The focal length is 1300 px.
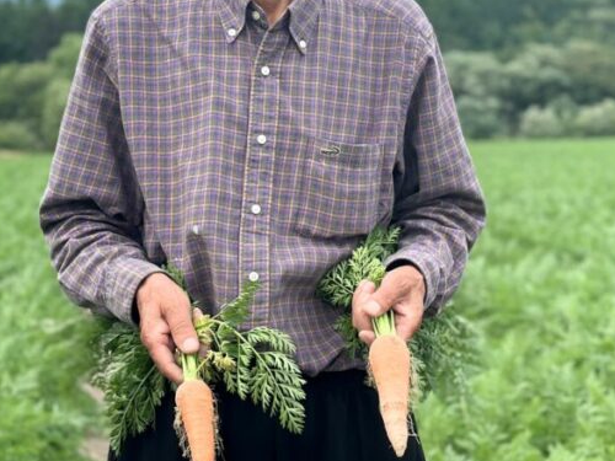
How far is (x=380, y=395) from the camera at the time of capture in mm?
2451

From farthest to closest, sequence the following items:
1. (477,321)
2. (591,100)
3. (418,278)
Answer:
(591,100) > (477,321) > (418,278)

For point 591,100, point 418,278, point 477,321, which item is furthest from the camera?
point 591,100

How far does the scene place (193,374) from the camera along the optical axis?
2433 mm

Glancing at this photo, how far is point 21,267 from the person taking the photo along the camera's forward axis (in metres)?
12.5

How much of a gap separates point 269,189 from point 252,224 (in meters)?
0.07

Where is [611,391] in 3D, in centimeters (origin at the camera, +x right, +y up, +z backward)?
(153, -81, -652)

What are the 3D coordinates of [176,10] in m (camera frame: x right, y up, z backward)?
(-0.26, 0.44, -2.63)

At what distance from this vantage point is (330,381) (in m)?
2.69

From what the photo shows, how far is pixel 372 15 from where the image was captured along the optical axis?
2.65 metres

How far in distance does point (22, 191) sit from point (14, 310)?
16654 mm

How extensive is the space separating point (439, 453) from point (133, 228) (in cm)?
319

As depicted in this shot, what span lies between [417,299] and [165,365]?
489mm

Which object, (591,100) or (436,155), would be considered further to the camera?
(591,100)

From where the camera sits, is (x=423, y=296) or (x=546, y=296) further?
(x=546, y=296)

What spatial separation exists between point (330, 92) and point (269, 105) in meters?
0.12

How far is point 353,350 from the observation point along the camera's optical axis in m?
2.61

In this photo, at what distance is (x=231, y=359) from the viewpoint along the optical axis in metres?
2.50

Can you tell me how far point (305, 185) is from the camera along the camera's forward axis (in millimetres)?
2583

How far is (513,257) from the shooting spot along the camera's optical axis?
1382 centimetres

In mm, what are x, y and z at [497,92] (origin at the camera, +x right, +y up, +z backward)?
(10931, 7921, -74164)

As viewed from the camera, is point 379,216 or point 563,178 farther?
point 563,178

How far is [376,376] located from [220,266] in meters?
0.38
